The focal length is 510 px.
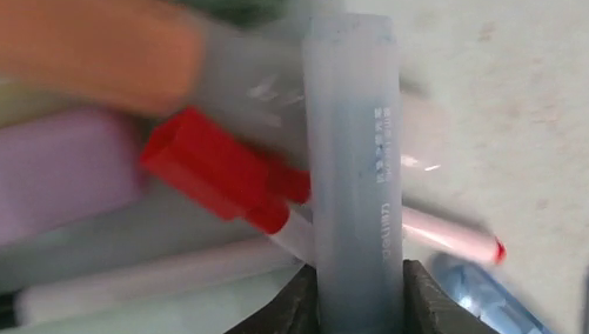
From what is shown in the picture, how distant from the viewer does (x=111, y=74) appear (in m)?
0.102

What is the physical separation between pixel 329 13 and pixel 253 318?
8.4 centimetres

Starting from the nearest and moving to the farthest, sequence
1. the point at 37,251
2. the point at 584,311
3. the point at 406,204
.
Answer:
the point at 37,251, the point at 406,204, the point at 584,311

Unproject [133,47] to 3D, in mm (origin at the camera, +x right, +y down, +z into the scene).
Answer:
(-30, -22, 102)

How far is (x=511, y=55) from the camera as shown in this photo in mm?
156

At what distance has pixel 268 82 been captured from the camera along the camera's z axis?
117mm

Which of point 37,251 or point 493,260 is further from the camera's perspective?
point 493,260

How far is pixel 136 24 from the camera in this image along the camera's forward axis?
10.4cm

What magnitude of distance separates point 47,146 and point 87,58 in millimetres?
25

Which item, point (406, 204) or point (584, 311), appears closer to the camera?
point (406, 204)

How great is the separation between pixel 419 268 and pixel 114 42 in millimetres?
85

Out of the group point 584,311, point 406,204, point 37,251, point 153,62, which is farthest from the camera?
point 584,311

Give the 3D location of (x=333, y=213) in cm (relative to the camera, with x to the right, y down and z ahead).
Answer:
(0.9, 1.0, 11.0)

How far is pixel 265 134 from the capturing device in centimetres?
11.9

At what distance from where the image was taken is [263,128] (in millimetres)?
119

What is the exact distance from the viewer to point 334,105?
0.105 meters

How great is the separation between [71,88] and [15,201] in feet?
0.098

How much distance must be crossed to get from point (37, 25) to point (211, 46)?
3.1cm

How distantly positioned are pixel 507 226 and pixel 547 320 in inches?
1.77

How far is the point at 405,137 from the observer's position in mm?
146

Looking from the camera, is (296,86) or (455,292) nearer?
(296,86)

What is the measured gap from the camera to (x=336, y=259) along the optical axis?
0.112m

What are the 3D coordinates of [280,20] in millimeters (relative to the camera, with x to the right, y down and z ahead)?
(-3, -38, 137)
